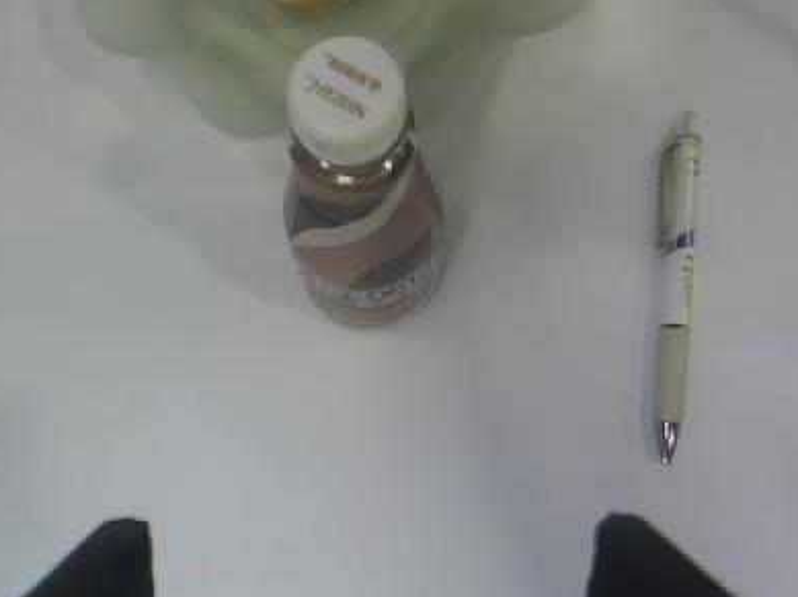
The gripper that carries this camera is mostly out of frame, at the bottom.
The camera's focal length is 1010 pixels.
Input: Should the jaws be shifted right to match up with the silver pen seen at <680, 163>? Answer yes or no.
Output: Yes.
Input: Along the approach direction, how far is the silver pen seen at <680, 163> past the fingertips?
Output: 31.7 centimetres.
